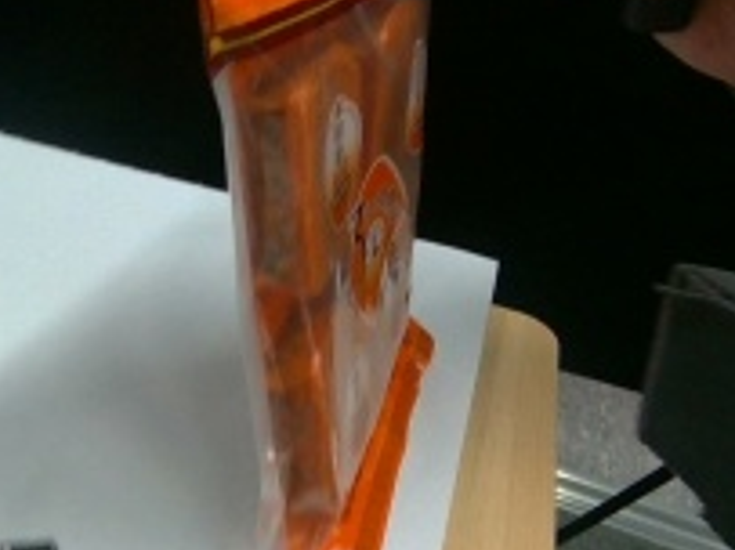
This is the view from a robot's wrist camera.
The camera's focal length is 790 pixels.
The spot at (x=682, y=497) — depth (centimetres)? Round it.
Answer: The spot at (x=682, y=497) sits about 133 cm away.
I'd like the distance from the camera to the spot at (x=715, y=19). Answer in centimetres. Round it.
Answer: Close to 31 cm.
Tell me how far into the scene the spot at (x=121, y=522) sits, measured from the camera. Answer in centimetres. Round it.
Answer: Close to 24 cm.
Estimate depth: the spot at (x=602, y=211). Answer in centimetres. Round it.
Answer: Close to 113 cm.
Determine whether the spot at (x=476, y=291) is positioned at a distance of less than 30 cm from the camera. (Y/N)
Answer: N
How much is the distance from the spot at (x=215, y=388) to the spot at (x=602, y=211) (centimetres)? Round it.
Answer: About 90 cm apart.
